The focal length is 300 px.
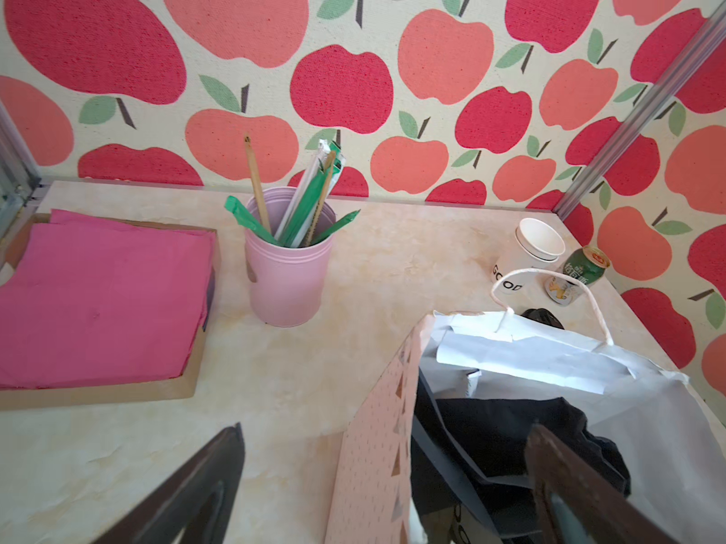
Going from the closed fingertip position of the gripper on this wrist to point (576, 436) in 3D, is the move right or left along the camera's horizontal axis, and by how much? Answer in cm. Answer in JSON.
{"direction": "right", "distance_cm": 11.7}

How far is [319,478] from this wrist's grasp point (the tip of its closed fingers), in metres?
0.315

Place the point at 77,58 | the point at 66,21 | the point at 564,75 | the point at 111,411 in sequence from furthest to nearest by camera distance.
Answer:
the point at 564,75 → the point at 77,58 → the point at 66,21 → the point at 111,411

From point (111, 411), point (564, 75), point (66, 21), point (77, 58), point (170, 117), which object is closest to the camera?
point (111, 411)

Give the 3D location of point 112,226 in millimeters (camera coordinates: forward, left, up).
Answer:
(430, 332, 57)

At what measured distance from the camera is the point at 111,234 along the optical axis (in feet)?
1.401

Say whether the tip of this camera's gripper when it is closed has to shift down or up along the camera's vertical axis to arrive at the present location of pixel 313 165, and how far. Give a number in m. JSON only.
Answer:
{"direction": "up", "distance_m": 0.166}

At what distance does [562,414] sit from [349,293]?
367mm

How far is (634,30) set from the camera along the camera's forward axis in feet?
1.819

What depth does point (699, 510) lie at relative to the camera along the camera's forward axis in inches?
7.31

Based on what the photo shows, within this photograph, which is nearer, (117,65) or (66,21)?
(66,21)

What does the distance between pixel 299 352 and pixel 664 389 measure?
38.5cm

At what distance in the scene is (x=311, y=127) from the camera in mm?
575

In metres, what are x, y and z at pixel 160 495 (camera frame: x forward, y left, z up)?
(0.071, 0.044, -0.046)

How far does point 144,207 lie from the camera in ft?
1.724

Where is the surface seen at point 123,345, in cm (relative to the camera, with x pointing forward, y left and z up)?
(35.6, 26.2, -7.5)

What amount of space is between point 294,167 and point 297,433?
457mm

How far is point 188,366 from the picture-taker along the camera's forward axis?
0.349 m

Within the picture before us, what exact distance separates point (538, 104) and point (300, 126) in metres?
0.512

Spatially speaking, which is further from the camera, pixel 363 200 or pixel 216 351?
pixel 363 200

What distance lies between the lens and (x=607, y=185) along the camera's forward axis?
2.530 ft

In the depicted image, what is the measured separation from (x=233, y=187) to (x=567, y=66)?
28.24 inches

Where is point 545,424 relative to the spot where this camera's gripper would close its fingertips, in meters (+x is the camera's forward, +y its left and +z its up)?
(0.100, -0.115, -0.045)

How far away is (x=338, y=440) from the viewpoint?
0.382 meters

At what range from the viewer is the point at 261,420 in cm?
37.7

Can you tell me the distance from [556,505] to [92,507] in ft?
1.325

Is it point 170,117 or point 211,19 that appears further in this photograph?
point 170,117
